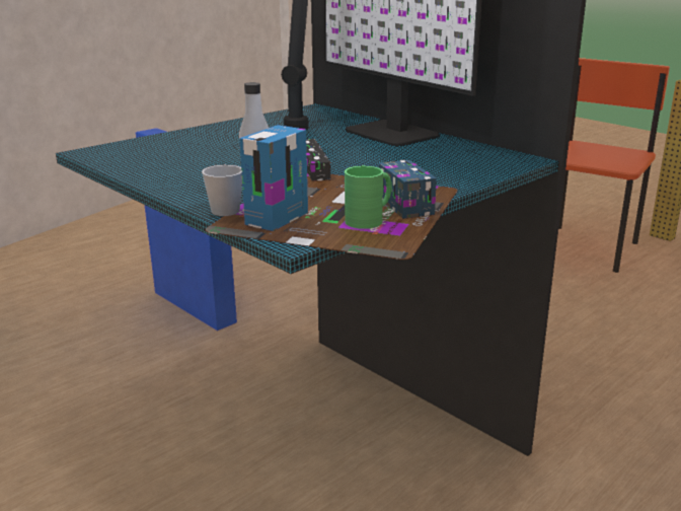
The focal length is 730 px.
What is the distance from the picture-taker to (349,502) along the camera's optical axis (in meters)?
1.922

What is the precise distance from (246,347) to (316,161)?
4.048 feet

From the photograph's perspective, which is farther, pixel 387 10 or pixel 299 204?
pixel 387 10

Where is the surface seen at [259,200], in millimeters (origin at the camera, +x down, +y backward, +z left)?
(-98, -1309, 143)

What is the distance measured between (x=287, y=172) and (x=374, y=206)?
16.7cm

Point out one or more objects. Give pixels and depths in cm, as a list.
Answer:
- monitor (404,53): 184.2 cm
- box (274,176): 128.6 cm
- cup (223,189): 136.3 cm

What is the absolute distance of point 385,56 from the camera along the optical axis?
6.233ft

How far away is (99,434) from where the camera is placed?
2.207 m

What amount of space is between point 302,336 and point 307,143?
115.4 centimetres

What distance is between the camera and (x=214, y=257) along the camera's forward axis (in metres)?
2.648

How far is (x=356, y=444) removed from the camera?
2.139m

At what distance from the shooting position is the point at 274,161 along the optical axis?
127.6 cm

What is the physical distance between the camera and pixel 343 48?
6.647 ft

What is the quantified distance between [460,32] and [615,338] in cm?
149.2

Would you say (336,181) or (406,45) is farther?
(406,45)

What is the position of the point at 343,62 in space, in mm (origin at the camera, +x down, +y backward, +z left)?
(-539, -2042, -7)

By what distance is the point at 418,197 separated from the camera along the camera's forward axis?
53.72 inches

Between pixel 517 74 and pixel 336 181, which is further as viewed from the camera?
pixel 517 74
